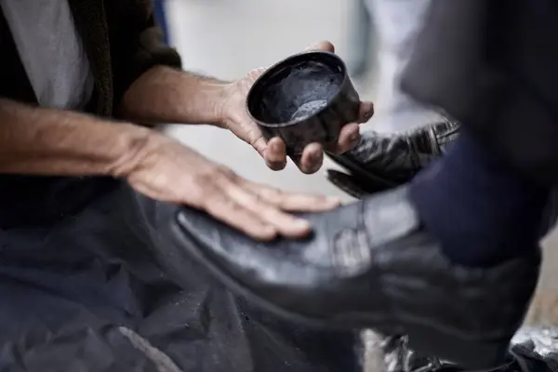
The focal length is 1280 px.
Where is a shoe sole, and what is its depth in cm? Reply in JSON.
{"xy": [355, 320], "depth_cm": 102.9}
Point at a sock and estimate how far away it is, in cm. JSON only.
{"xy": [478, 206], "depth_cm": 95.6}
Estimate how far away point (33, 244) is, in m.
1.22
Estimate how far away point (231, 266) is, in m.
1.05
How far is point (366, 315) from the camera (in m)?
1.02
